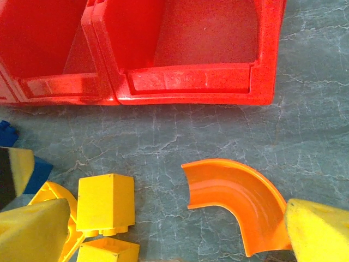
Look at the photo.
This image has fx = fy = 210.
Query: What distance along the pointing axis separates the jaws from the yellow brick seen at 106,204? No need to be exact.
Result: 5 centimetres
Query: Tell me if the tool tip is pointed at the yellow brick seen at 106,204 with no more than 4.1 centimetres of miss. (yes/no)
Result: No
